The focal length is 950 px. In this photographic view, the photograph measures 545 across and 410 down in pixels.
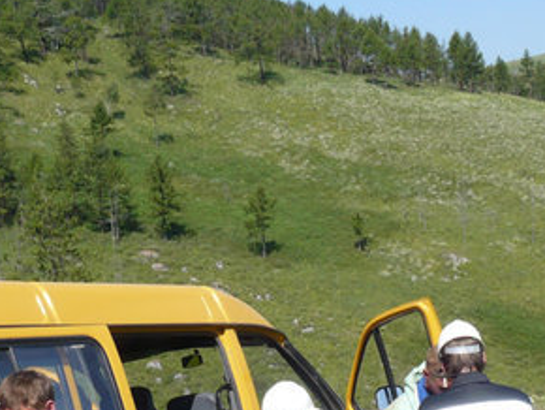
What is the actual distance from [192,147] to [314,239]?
20.8 metres

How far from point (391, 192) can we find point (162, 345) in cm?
6329

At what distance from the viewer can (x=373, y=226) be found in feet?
208

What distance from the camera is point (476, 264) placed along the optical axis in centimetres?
5795

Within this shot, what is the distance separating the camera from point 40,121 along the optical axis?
8233cm

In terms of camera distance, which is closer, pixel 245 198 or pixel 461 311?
pixel 461 311

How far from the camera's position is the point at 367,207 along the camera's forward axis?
2618 inches

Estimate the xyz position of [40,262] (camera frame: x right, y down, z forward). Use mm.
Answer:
(-10904, 2773, 45744)

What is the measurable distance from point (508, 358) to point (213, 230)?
23.0m

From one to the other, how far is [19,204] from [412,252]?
81.2 feet

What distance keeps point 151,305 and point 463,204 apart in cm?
6245

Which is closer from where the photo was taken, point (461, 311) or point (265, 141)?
point (461, 311)

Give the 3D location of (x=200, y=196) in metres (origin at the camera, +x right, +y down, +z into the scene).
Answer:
(-5.08, -0.53, 68.52)

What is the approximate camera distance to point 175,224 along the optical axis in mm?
62718

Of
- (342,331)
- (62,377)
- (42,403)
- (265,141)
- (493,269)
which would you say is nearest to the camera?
(42,403)

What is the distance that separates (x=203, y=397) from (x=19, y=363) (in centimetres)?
175

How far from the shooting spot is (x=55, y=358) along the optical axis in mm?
5224

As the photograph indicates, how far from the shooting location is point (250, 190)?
69.3 m

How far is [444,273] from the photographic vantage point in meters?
56.8

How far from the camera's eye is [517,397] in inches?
190

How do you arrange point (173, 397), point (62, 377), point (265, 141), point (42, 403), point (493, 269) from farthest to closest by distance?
point (265, 141) → point (493, 269) → point (173, 397) → point (62, 377) → point (42, 403)

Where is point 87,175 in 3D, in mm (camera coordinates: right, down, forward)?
(-11806, -1767, 62564)

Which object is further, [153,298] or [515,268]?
[515,268]
